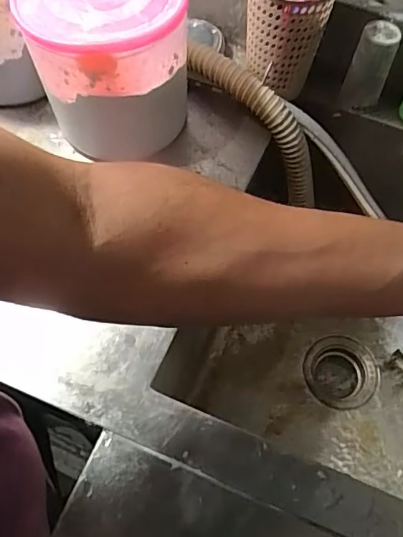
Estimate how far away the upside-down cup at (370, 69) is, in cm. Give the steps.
Opposite edges: (386, 19), (352, 110)
Physical size: about 11.2 cm
Apparent size = sqrt((386 - 352)^2 + (110 - 19)^2) = 97 px
Focal length: about 510 px
Depth = focal length * physical size / apparent size = 510 * 11.2 / 97 = 58.9 cm
